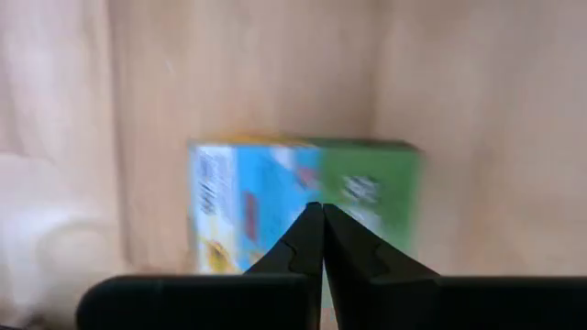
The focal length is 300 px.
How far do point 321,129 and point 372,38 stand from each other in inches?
1.85

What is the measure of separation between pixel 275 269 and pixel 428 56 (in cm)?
11.7

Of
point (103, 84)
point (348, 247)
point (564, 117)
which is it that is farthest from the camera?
point (103, 84)

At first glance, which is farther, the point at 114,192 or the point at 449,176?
the point at 114,192

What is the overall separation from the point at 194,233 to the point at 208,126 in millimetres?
62

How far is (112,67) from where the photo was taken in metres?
0.156

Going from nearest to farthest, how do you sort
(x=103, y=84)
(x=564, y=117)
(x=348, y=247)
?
(x=348, y=247)
(x=564, y=117)
(x=103, y=84)

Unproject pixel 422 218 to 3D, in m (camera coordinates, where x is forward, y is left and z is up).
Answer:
(0.146, -0.062, -0.025)

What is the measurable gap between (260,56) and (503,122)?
0.379 ft

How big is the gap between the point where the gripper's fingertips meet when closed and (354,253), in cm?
4.1

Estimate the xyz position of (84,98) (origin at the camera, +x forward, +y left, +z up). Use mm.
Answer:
(163, 117, 38)

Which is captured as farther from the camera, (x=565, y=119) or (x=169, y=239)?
(x=169, y=239)

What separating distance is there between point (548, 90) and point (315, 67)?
0.100m

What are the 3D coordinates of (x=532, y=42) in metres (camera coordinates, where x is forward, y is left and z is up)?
(0.123, -0.099, 0.052)

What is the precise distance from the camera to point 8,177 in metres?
0.183

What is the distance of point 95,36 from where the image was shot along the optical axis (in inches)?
6.08

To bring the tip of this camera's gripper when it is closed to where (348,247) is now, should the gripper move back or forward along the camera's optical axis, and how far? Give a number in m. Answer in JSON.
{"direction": "back", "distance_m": 0.037}

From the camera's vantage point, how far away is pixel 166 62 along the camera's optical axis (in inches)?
5.95

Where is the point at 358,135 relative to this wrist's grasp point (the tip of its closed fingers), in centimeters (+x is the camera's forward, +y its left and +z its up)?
(3.3, -2.0, 3.5)

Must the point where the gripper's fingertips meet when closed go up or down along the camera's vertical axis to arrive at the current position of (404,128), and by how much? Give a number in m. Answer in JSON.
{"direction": "up", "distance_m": 0.037}

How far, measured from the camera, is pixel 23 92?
16.9 centimetres

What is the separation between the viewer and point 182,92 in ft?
0.502

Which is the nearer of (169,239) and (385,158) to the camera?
(385,158)

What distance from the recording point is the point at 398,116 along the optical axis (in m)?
0.138

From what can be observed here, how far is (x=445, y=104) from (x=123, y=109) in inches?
6.46

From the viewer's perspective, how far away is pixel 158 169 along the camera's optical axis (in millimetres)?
165

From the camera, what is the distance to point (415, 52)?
131 mm
